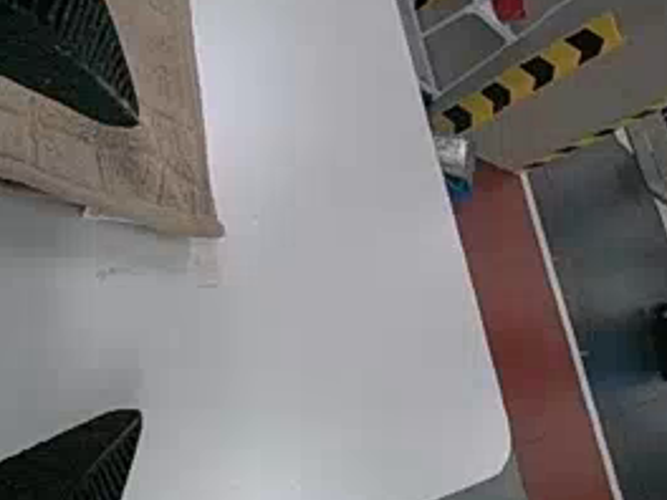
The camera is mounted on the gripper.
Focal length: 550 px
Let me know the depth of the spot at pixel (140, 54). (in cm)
Around 27.9 centimeters.
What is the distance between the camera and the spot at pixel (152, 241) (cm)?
I'd say 26.8 centimeters.
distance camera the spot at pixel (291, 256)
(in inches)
Around 13.0 inches.
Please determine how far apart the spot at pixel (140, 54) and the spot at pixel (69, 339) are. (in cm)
14.4 centimeters or so.
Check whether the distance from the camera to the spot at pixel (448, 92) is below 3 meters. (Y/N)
Y.
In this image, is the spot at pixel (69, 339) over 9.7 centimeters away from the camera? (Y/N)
Y.
